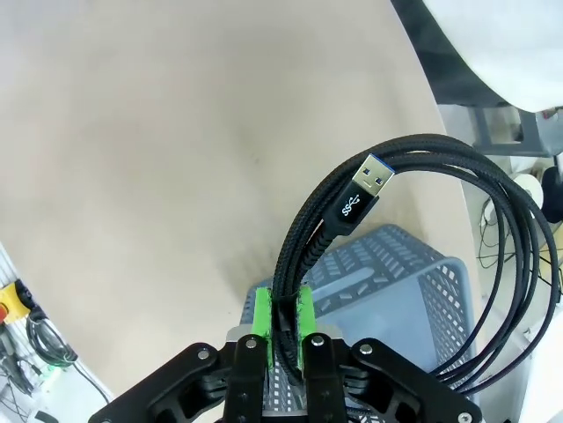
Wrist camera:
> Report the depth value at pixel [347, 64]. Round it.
Approximately 30 centimeters.
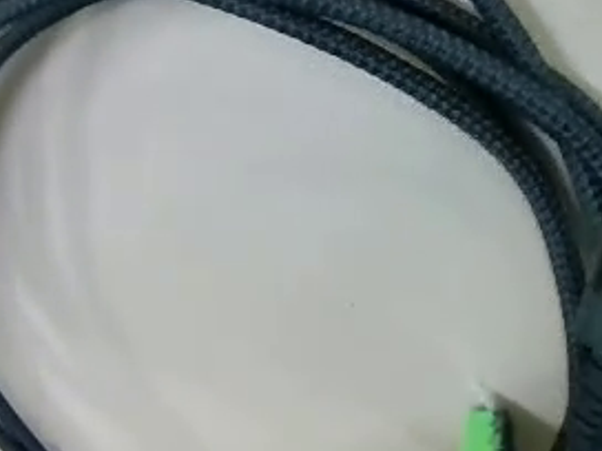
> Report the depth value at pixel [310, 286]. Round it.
Approximately 15 centimeters.
